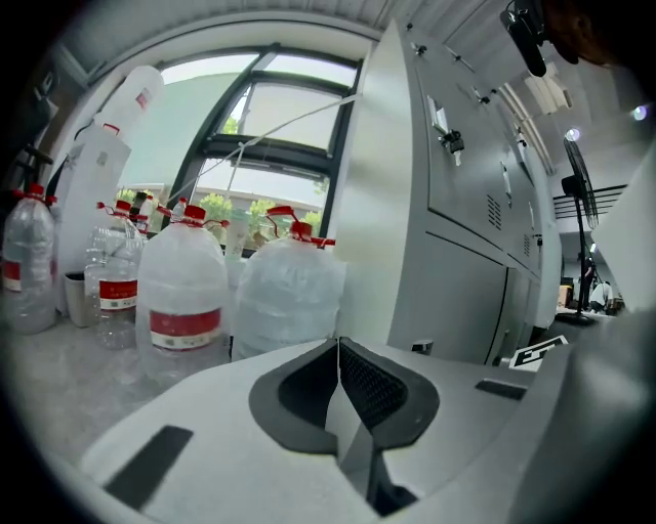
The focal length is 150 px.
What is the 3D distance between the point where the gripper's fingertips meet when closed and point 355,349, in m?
0.02

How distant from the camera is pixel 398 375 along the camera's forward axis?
58mm

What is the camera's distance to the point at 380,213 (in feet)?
0.81

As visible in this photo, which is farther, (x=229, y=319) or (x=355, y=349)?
(x=229, y=319)

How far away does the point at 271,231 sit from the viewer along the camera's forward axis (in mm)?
884

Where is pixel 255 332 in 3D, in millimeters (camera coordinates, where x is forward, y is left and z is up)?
(278, 159, -139)

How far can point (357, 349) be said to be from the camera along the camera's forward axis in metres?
0.09

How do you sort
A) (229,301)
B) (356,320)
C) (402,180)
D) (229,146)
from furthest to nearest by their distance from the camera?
(229,146) > (229,301) > (356,320) > (402,180)

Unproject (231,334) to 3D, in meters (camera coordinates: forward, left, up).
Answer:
(0.427, 0.339, -0.232)

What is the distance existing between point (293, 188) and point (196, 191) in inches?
26.01

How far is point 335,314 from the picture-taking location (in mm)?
335

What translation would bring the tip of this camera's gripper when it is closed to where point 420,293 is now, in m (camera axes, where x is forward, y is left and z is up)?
(0.064, -0.098, 0.017)

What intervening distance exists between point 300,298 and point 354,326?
0.376ft

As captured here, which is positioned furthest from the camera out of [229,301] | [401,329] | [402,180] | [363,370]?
[229,301]

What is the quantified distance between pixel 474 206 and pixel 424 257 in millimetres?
159

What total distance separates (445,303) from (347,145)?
98.4 cm

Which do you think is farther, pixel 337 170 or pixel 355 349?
pixel 337 170

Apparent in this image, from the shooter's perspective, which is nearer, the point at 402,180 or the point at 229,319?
the point at 402,180

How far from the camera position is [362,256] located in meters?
0.29

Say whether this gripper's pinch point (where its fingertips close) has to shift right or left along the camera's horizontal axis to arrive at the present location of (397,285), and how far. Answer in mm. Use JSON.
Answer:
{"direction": "right", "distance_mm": 67}

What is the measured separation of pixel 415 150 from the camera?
0.577 feet

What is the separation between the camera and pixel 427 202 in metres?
0.18

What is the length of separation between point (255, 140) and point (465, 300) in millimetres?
829

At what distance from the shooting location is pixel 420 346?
0.18m

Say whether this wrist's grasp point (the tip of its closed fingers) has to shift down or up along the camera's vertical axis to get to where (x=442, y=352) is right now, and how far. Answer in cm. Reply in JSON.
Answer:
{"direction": "down", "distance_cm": 7.9}

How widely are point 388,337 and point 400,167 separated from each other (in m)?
0.24

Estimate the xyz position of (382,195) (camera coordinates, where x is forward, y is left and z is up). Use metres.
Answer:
(0.246, -0.083, 0.116)
